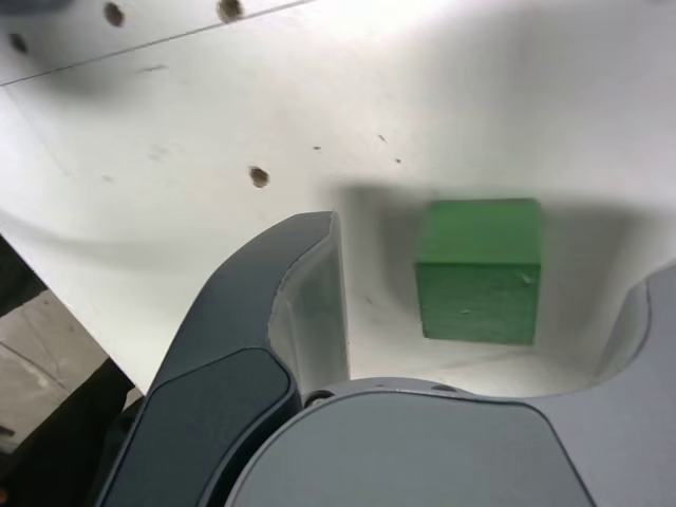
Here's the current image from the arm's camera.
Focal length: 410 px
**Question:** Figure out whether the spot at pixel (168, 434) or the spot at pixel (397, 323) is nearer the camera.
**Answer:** the spot at pixel (168, 434)

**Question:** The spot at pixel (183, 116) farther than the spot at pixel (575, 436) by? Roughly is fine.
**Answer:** 12 centimetres

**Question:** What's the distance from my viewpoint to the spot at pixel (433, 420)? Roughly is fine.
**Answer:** 6 centimetres

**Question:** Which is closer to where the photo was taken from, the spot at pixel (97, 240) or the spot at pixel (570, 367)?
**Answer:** the spot at pixel (570, 367)

